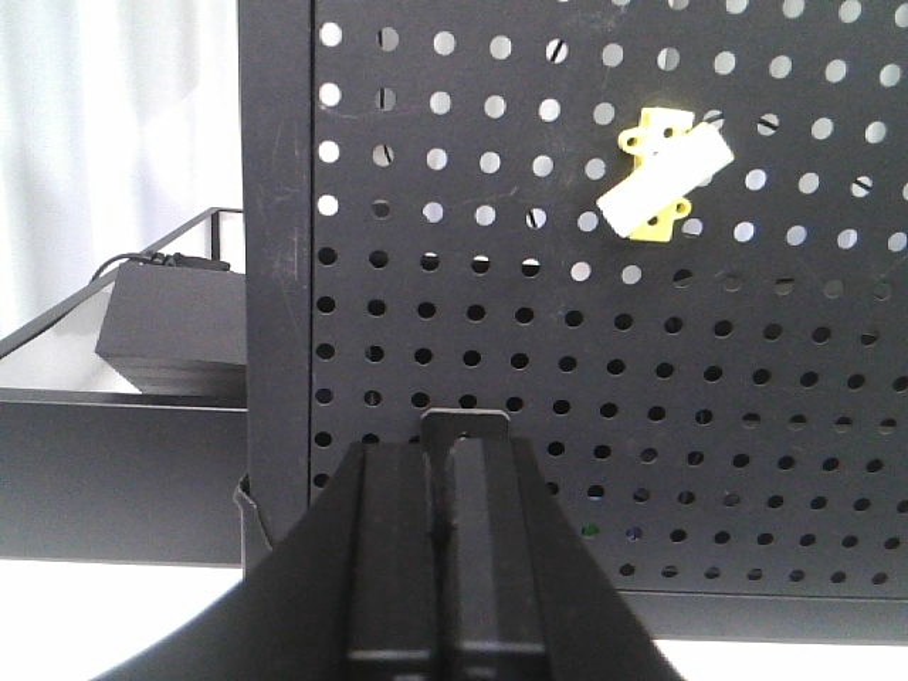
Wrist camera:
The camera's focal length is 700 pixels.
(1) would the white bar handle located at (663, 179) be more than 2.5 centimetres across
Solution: no
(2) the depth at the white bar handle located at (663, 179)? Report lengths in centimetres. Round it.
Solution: about 19 centimetres
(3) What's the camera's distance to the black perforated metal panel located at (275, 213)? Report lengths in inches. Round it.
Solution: about 8 inches
